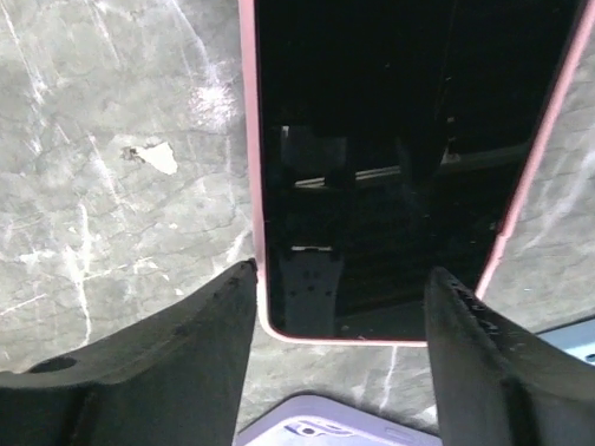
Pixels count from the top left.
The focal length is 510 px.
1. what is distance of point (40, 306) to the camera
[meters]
It's about 0.208m away.
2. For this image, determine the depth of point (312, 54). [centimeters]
I'd say 11.7cm.
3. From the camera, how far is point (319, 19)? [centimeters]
About 11.1cm from the camera.
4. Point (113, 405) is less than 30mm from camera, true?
No
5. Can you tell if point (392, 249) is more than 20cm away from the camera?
No
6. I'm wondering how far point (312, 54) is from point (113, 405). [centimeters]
roughly 8.3cm
